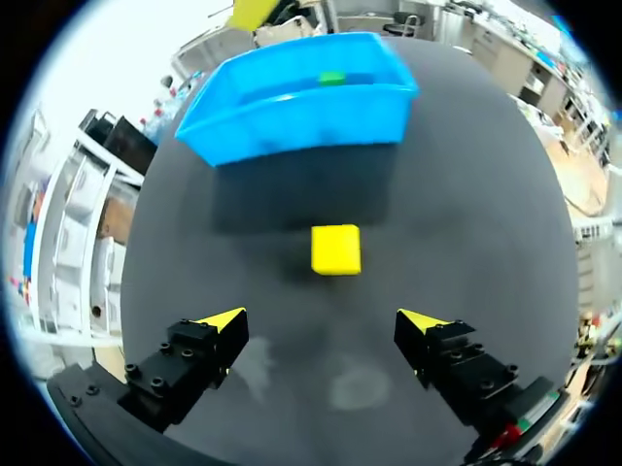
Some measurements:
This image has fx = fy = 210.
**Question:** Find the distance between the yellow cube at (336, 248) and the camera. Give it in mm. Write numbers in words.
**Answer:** one hundred thirty-six millimetres

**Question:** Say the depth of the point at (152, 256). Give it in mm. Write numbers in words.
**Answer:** two hundred millimetres

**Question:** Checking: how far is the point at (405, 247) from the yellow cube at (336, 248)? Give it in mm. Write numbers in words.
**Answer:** sixty-three millimetres

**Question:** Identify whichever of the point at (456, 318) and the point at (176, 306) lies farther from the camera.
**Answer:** the point at (176, 306)

